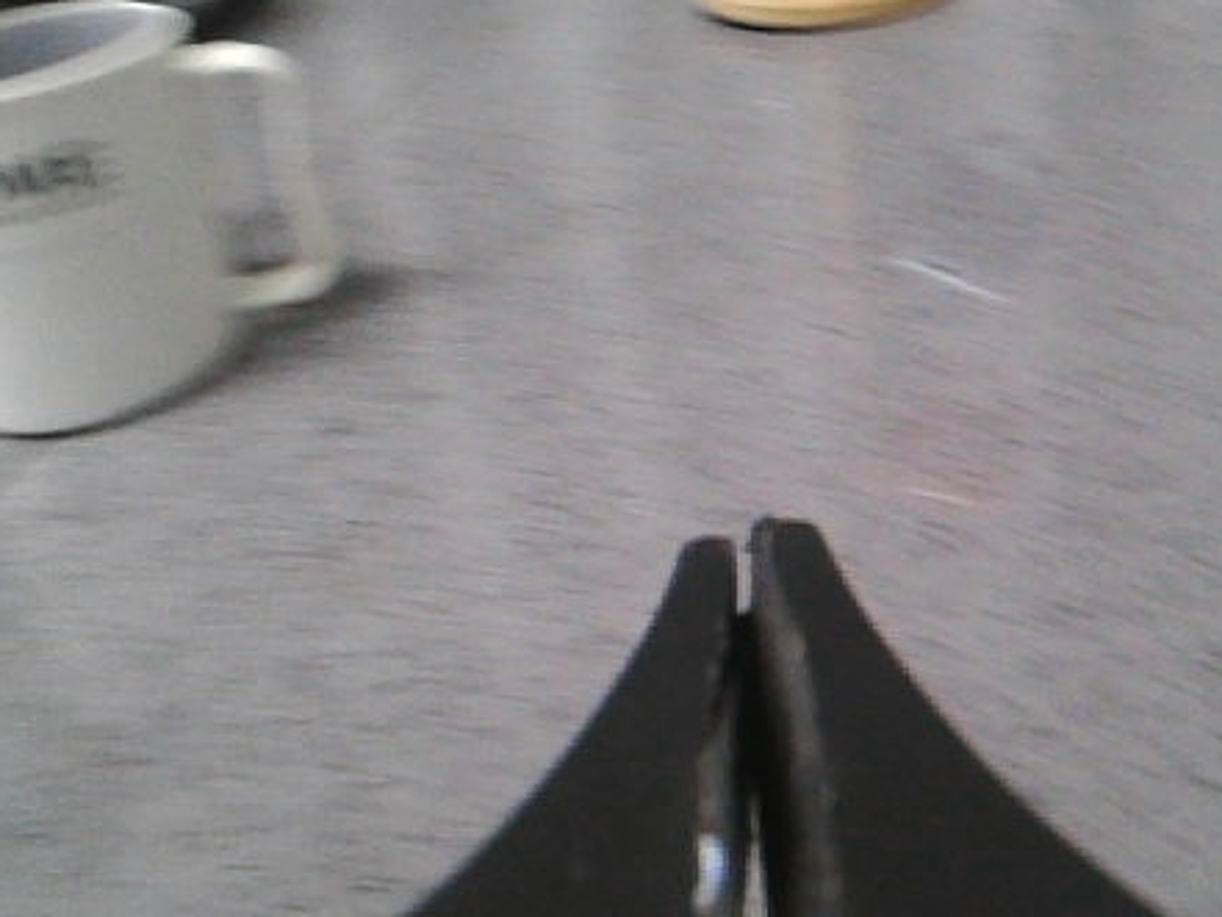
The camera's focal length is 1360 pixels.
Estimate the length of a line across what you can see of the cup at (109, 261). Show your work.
True size ~ 11.5 cm
Edges: (52, 6), (142, 406)
Apparent size = sqrt((142 - 52)**2 + (406 - 6)**2) = 410 px
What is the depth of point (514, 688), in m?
0.261
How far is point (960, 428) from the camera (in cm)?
31.9
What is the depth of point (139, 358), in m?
0.364
